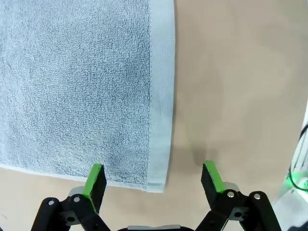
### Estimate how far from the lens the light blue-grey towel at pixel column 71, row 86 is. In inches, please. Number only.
5.3

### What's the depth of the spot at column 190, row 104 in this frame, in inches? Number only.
5.3

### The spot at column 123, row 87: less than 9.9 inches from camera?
yes

